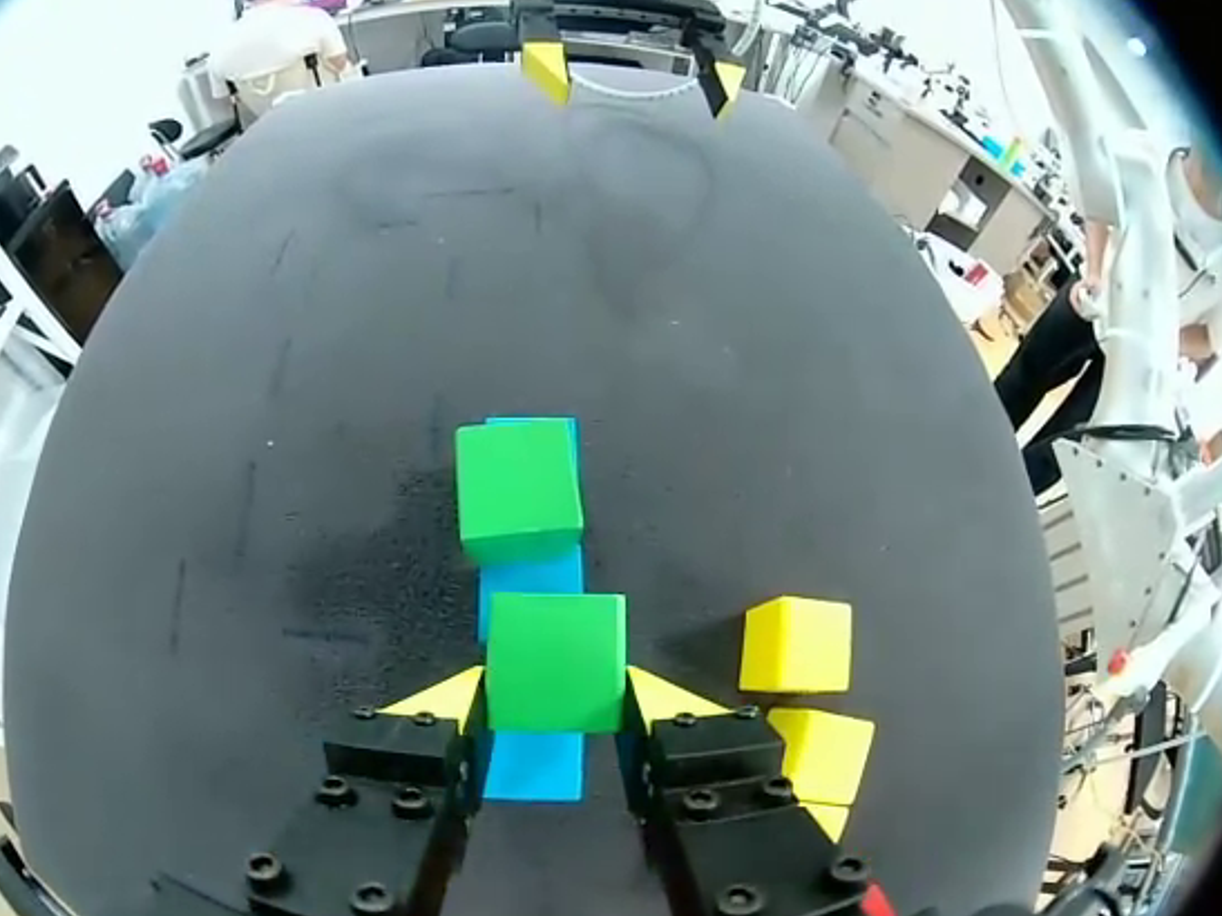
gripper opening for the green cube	3.1 cm
